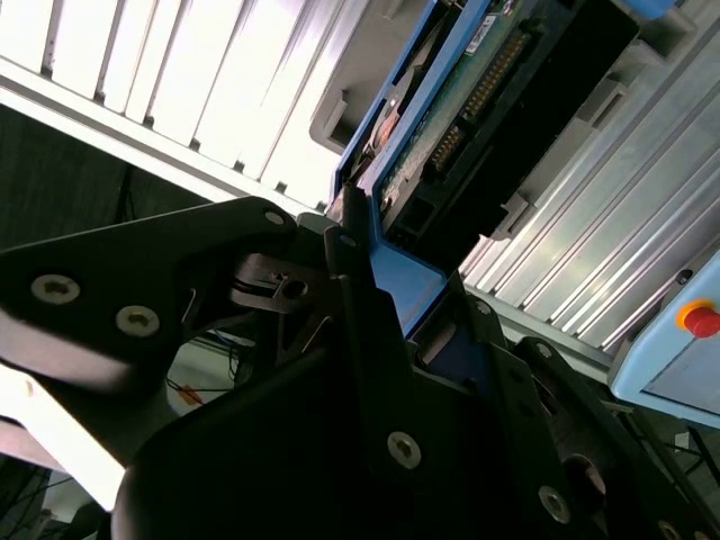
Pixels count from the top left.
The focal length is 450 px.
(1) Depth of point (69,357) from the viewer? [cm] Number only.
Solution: 6.3
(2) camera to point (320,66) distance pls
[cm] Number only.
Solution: 34.5
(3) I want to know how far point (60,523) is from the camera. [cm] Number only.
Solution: 176.9
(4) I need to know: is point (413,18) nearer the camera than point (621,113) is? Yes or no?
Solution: Yes.
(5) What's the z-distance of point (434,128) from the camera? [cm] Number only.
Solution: 13.2
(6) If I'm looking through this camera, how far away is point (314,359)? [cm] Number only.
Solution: 8.1
